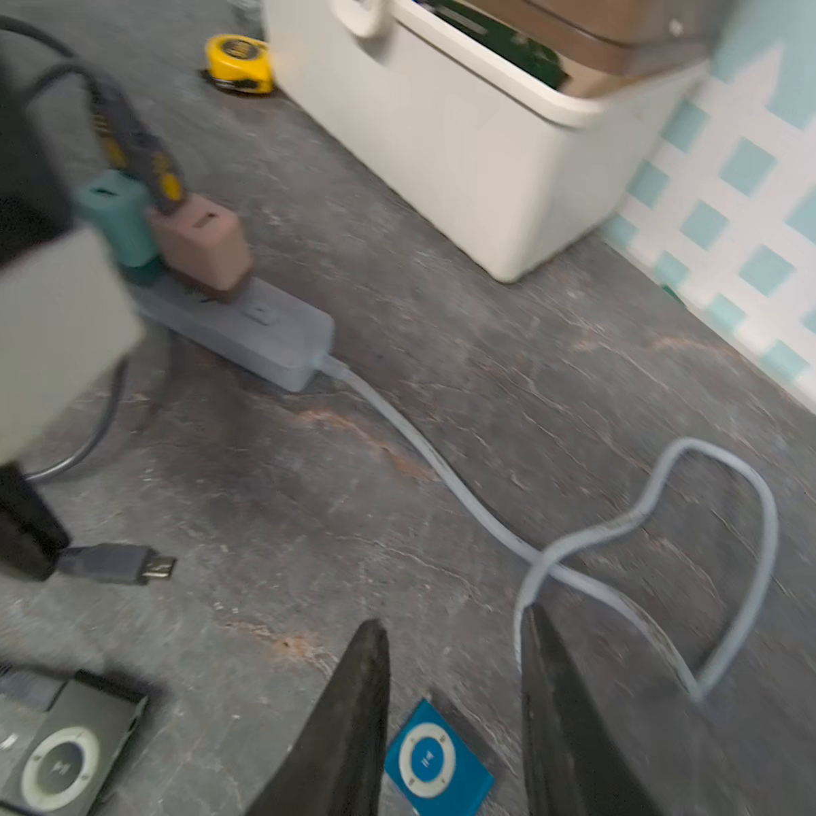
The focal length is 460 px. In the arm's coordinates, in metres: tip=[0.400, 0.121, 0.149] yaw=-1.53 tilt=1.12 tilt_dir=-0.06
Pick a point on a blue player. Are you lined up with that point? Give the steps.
Blue player: pixel (436, 767)
Going straight down, the gripper lands at: (381, 711)
Error right in the picture ≈ 0.023 m
Error up in the picture ≈ -0.018 m
Picture right, in the arm's axes = (cos(yaw), sin(yaw)) = (cos(-1.53), sin(-1.53)) = (0.041, -0.999)
Picture up, in the arm's axes = (-sin(yaw), cos(yaw)) = (0.999, 0.041)
Move = error right * picture right + error up * picture up = 0.023 * (0.041, -0.999) + (-0.018) * (0.999, 0.041) = (-0.017, -0.024) m
New position = tip + move = (0.400, 0.121) + (-0.017, -0.024) = (0.383, 0.097) m
Length of the move = sqrt((-0.017)^2 + (-0.024)^2) = 0.029 m
Lined up (within 0.02 m)? 0.029 >= 0.02, so no
